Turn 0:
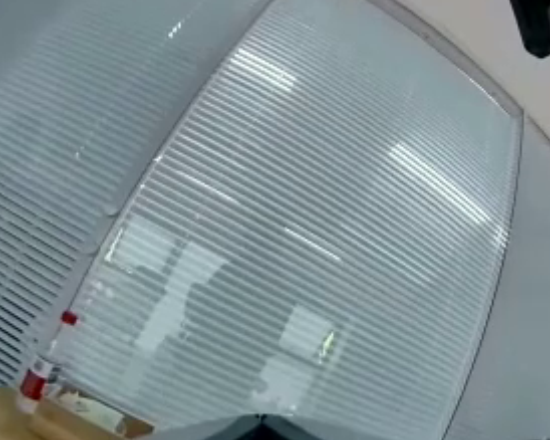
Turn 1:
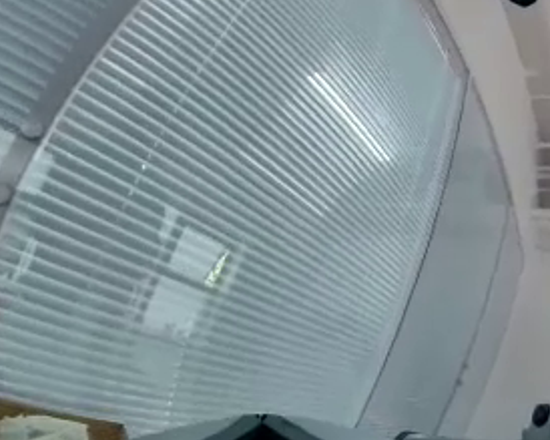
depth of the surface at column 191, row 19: 0.512 m
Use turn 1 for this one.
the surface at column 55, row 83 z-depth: 0.375 m
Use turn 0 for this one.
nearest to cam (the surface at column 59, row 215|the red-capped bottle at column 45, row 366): the red-capped bottle at column 45, row 366
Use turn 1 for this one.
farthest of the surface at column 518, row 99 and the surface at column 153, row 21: the surface at column 518, row 99
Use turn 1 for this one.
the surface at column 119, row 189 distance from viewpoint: 0.450 m
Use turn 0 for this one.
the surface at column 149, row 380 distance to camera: 0.568 m
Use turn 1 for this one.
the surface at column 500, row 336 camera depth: 2.010 m
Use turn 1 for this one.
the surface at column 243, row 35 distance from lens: 0.578 m
